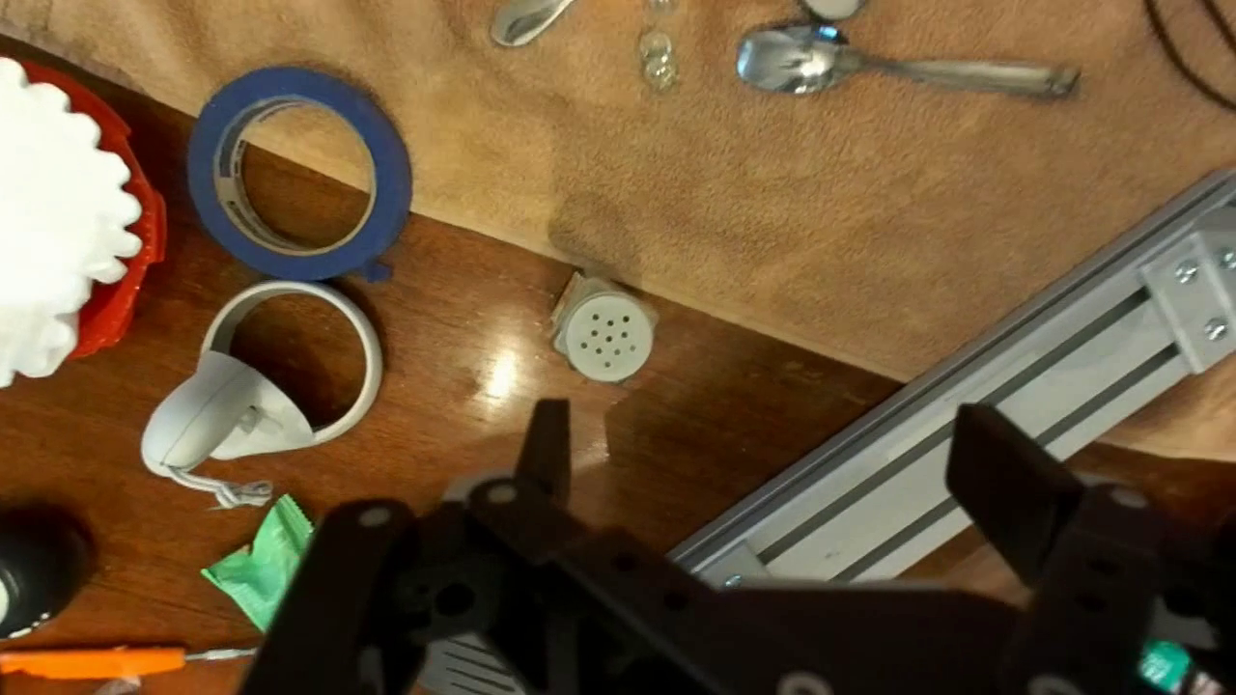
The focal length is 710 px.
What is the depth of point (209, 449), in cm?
30.8
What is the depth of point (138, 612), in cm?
42.6
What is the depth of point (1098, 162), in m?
0.430
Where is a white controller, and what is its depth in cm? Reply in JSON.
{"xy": [227, 416], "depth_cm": 31.9}
